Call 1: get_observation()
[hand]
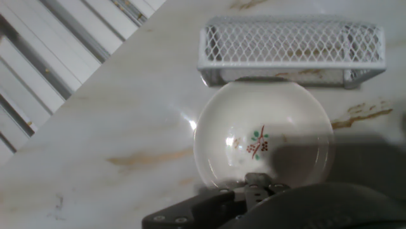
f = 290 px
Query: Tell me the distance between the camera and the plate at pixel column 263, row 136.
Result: 219 mm
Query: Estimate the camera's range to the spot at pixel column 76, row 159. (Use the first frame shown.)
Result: 243 mm
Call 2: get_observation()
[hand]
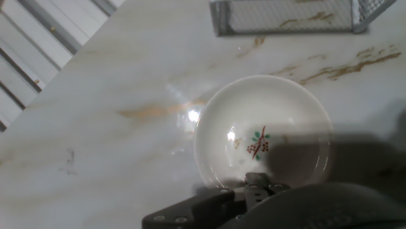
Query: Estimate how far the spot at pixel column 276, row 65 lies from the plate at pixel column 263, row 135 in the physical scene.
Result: 59 mm
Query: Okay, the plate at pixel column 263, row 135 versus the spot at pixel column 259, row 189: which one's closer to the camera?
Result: The spot at pixel column 259, row 189
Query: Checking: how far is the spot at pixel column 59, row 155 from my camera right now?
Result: 241 mm
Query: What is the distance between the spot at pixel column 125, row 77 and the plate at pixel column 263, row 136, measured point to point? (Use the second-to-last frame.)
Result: 125 mm
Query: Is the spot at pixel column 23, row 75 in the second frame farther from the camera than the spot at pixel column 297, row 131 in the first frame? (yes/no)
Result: Yes
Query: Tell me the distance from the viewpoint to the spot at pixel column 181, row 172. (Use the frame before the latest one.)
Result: 234 mm
